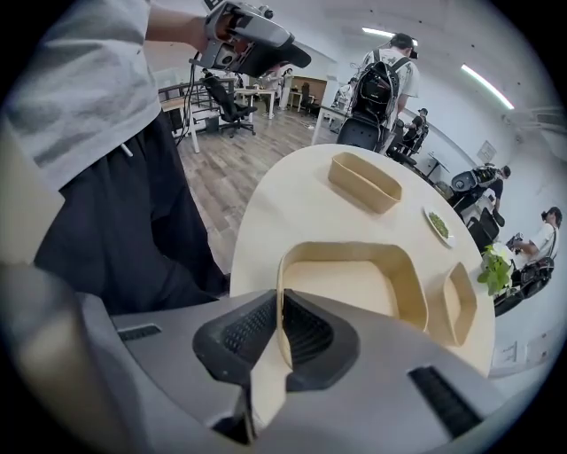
The distance from the camera to point column 348, row 309 comes out to seven centimetres.
Relative to the camera, point column 210, row 124 sits at a depth of two hundred two centimetres.
Looking through the camera, point column 213, row 168 is about one hundred forty-five centimetres away.
